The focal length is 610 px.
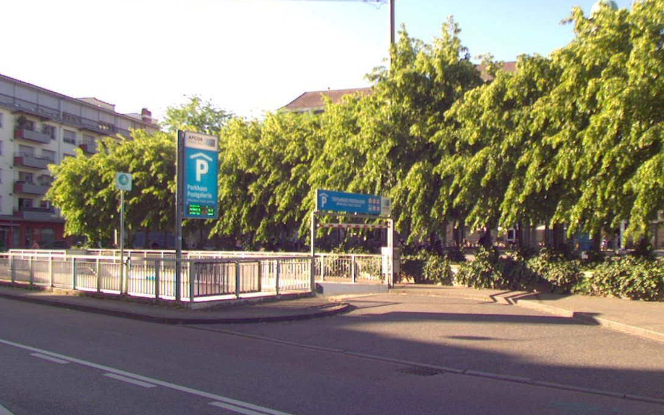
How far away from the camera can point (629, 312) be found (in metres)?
12.3

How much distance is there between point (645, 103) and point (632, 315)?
4542 mm

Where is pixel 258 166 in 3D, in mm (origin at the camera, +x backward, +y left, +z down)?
(-28538, 3421, -1849)

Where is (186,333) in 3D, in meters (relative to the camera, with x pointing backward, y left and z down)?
(-10.83, 2.62, 2.20)

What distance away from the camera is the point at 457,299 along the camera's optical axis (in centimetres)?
1704

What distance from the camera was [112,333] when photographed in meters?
10.5

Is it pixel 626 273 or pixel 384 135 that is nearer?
pixel 626 273

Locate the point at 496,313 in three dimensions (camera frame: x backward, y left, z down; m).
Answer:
(-13.14, -3.60, 2.24)

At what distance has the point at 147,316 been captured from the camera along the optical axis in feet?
41.2

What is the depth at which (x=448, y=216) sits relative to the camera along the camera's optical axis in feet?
61.4

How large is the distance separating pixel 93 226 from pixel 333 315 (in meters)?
26.4

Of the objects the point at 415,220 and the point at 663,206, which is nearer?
the point at 663,206

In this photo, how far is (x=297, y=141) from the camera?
88.8 ft

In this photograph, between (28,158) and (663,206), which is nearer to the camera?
(663,206)

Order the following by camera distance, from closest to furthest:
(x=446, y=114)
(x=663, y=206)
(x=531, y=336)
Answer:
(x=531, y=336) < (x=663, y=206) < (x=446, y=114)

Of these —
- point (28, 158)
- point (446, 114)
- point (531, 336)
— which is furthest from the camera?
point (28, 158)

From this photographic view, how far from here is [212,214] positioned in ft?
48.5

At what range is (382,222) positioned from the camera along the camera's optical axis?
20915 mm

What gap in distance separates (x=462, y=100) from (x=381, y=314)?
27.6ft

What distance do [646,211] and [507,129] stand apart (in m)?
4.35

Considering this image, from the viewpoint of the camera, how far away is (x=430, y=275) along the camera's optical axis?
2006 cm

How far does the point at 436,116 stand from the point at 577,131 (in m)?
4.86

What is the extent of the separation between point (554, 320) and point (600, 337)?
6.08ft
